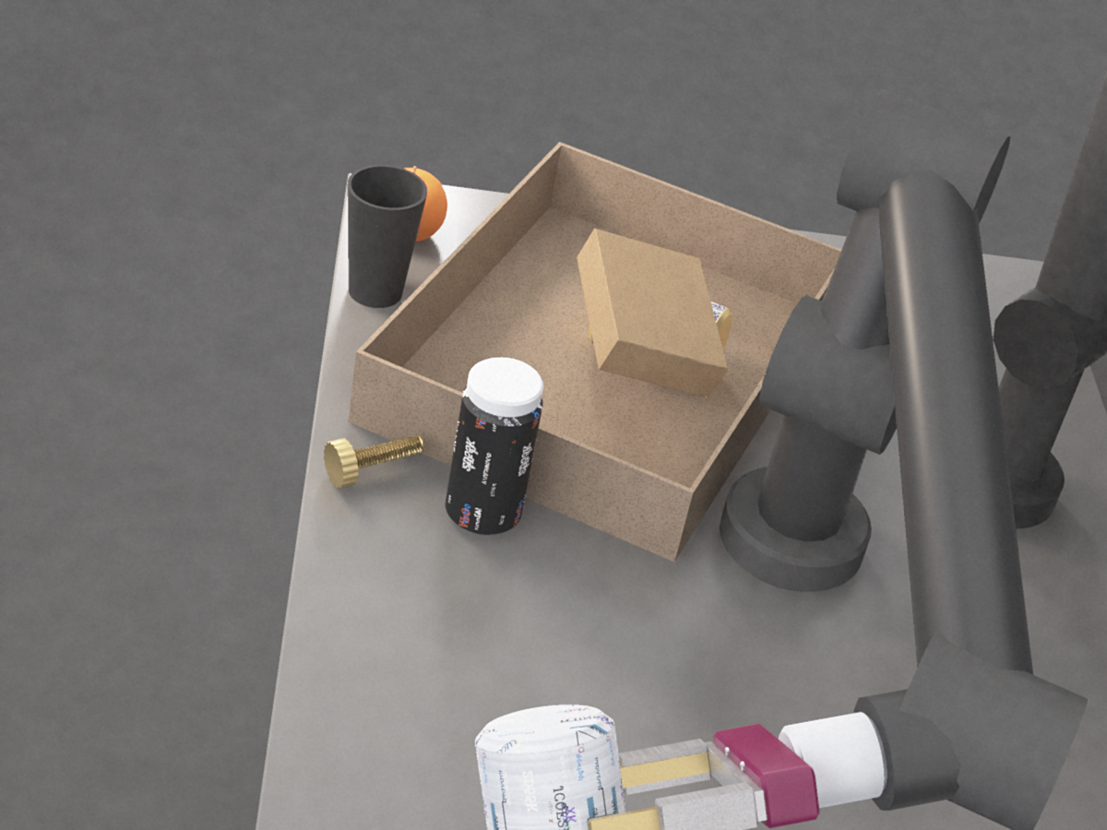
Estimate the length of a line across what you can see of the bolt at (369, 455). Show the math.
Actual size: about 8.2 cm
Endpoints: (326, 467), (423, 442)
Apparent size = sqrt((423 - 326)^2 + (467 - 442)^2) = 100 px
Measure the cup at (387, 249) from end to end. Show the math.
Actual size: about 12.6 cm
Endpoints: (387, 165), (387, 306)
Apparent size = 306 - 165 = 141 px
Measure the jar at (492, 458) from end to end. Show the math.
Actual size: about 14.4 cm
Endpoints: (480, 533), (509, 359)
Apparent size = sqrt((509 - 480)^2 + (533 - 359)^2) = 176 px
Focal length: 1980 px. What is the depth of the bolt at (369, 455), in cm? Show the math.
Depth = focal length * actual size / apparent size = 1980 * 8.2 / 100 = 162.4 cm
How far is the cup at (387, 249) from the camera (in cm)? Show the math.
Depth = focal length * actual size / apparent size = 1980 * 12.6 / 141 = 176.9 cm
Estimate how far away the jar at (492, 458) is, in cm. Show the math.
Depth = focal length * actual size / apparent size = 1980 * 14.4 / 176 = 162.0 cm
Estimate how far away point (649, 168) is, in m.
3.32
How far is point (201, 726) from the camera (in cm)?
225.3
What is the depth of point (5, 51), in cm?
329.0
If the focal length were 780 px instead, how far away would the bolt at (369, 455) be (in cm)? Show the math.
Depth = focal length * actual size / apparent size = 780 * 8.2 / 100 = 64.0 cm
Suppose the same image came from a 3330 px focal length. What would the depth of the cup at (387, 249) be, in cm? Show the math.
Depth = focal length * actual size / apparent size = 3330 * 12.6 / 141 = 297.6 cm
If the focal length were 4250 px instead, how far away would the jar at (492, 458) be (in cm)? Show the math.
Depth = focal length * actual size / apparent size = 4250 * 14.4 / 176 = 347.7 cm
